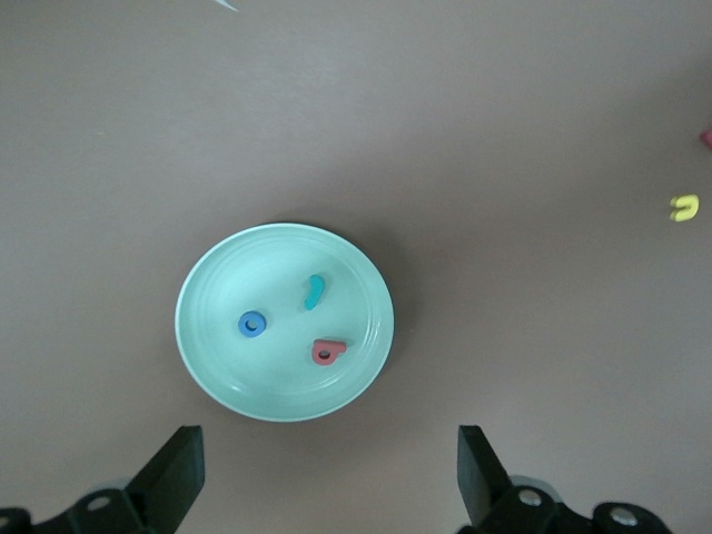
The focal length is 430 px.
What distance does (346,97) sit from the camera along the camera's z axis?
370mm

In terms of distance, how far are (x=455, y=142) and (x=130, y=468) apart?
459 mm

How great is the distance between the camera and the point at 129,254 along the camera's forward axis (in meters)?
0.384

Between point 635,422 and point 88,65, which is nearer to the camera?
point 88,65

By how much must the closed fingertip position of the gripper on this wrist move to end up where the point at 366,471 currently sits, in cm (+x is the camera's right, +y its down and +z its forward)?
(1.8, 15.9, 31.3)

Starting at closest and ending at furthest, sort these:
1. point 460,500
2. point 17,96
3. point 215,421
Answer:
point 17,96 → point 215,421 → point 460,500

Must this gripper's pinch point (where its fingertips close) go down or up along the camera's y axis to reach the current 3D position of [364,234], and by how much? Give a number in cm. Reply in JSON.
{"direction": "up", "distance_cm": 9.8}

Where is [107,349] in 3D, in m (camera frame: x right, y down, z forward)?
(-0.239, 0.074, 0.405)

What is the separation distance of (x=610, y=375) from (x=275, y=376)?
0.371m

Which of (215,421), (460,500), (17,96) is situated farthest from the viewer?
(460,500)

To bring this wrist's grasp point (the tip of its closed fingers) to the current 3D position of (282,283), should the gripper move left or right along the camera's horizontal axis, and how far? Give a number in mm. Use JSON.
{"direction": "left", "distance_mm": 62}

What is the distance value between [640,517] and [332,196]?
0.334 m

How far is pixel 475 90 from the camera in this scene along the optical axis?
0.382m

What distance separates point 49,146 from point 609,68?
1.615 ft

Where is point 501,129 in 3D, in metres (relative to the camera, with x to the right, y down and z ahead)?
(0.130, -0.131, 0.394)

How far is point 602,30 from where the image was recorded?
381 mm

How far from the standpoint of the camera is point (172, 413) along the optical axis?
431 millimetres

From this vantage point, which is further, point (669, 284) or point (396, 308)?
point (669, 284)

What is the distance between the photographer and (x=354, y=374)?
0.425 m

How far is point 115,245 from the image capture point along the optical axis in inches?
14.98

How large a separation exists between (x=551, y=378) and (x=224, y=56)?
455 millimetres

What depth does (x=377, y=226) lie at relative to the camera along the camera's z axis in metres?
0.405

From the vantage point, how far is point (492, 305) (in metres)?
0.441

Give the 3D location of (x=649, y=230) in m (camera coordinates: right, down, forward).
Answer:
(0.298, -0.042, 0.440)

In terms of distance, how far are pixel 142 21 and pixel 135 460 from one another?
1.341ft

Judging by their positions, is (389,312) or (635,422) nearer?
(389,312)

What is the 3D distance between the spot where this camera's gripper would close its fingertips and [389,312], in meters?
0.241
